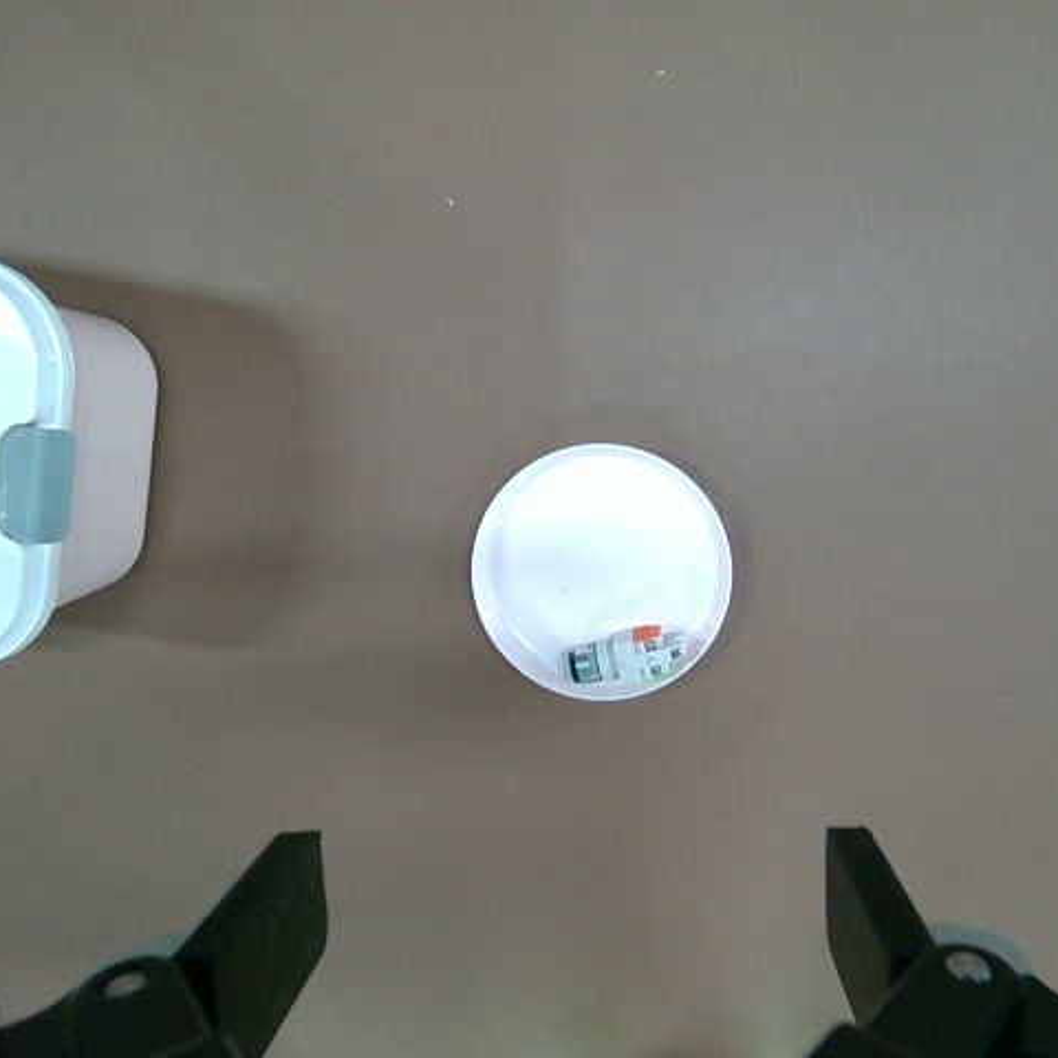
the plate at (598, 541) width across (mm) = 184
